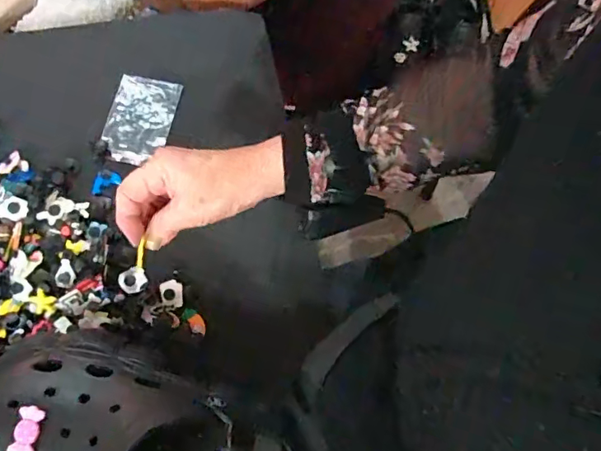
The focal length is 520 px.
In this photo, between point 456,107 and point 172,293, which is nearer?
point 456,107

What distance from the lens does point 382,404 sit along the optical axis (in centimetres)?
40.7

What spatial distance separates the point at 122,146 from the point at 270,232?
0.194 meters

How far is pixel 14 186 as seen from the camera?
1.650 ft

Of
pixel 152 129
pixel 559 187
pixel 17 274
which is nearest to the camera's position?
pixel 559 187

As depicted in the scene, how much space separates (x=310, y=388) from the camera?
0.422m

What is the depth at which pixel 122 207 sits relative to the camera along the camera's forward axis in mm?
391

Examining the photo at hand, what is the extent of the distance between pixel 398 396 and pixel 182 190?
230 mm

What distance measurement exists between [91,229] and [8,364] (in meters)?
0.162

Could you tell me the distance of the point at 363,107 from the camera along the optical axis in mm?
388

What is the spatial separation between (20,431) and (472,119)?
393 millimetres

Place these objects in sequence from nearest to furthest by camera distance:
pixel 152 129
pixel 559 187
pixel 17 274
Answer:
pixel 559 187
pixel 17 274
pixel 152 129

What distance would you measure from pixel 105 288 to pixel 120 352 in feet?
0.267

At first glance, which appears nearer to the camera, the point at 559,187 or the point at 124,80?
the point at 559,187

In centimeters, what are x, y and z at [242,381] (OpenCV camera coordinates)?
(-5.0, 13.1, 42.7)

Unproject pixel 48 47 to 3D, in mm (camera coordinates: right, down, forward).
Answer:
(-299, -210, 583)

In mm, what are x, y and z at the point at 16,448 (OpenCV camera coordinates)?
(-205, 162, 347)

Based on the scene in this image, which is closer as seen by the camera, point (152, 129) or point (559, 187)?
point (559, 187)

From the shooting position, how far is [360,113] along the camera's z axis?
388mm

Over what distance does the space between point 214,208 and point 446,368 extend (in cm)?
21.5

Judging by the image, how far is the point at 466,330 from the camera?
0.409 metres

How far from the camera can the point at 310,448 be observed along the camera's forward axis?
0.395 metres

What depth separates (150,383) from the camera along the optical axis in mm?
396
